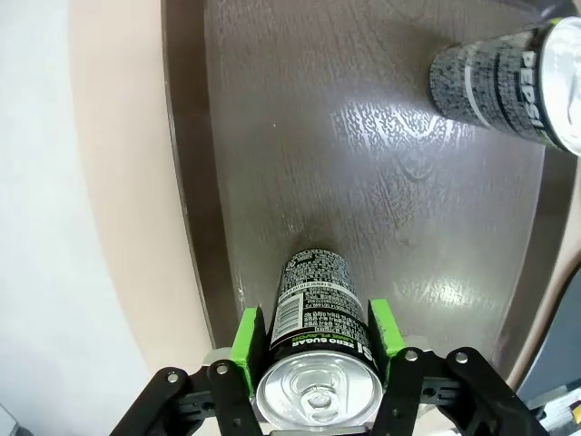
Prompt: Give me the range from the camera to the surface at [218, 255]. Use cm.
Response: 21 centimeters.

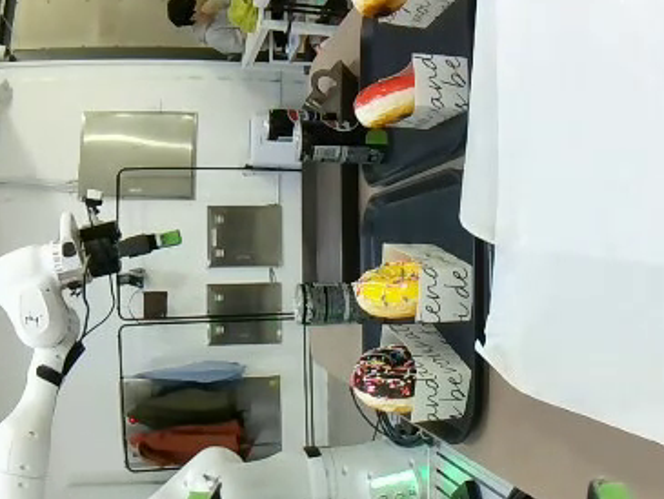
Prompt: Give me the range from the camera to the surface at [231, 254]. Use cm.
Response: 386 centimeters.

